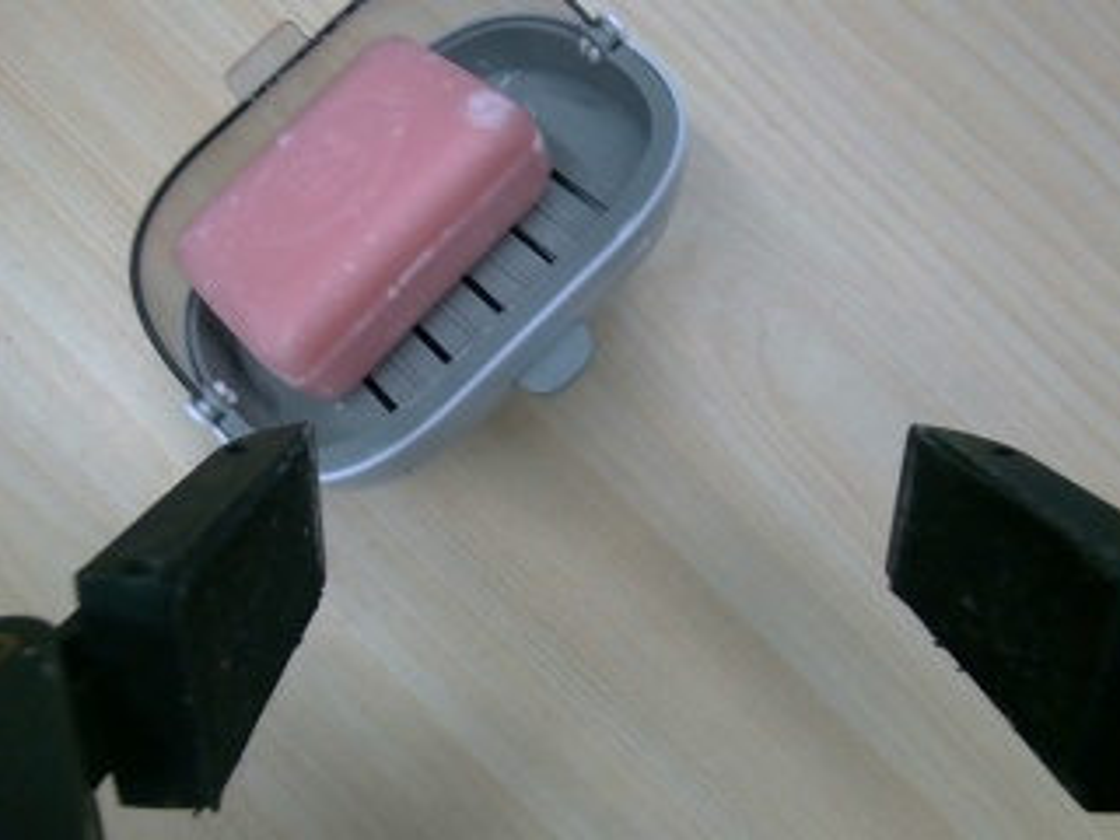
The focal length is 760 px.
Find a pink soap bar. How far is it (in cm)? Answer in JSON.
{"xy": [397, 180], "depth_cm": 16.5}
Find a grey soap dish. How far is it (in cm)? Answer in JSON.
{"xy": [502, 341], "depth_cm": 16.6}
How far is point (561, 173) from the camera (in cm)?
19.1
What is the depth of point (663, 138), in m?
0.168
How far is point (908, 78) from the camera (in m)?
0.226
